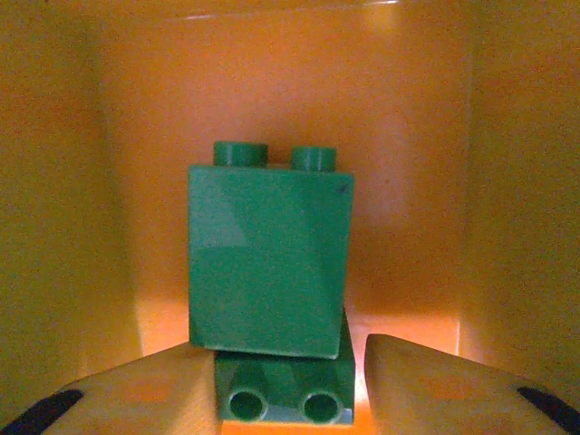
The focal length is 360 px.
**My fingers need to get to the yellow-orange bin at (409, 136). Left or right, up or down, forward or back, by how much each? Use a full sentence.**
The displacement from the fingertips to the yellow-orange bin at (409, 136) in the end-effector frame is 2.9 cm to the right, 5.1 cm up and 2.5 cm forward.

